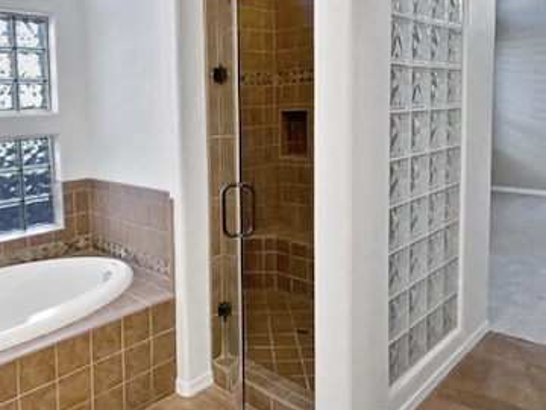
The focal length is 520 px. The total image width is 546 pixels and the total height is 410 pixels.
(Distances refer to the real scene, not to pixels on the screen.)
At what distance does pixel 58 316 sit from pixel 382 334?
1.36 m

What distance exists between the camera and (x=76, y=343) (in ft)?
6.73

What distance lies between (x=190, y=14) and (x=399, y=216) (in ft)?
4.29

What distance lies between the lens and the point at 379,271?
2073mm

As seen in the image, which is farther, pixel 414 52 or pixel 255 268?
pixel 255 268

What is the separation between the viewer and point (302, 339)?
9.88 feet

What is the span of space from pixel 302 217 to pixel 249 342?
127 cm

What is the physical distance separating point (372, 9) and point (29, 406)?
1.94 m

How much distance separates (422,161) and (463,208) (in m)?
0.58

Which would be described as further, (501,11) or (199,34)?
(501,11)

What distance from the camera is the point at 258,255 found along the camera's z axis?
3742 millimetres

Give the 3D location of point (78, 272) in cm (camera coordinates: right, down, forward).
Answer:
(-113, 39, 289)

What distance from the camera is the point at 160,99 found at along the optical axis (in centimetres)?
255

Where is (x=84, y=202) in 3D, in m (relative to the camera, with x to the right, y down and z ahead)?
(-1.20, -0.01, 3.20)

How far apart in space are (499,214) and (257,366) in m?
4.95

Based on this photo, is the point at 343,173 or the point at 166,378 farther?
the point at 166,378

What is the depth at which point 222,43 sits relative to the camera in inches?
96.1

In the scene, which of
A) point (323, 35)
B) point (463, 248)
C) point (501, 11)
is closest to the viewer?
point (323, 35)

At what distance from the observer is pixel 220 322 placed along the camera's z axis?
2655 mm

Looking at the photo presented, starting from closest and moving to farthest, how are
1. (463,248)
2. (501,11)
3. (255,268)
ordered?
(463,248)
(255,268)
(501,11)

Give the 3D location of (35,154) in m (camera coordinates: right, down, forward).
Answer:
(-1.44, -0.31, 3.04)

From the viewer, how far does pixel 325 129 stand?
6.23 feet

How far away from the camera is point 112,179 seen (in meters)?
3.00
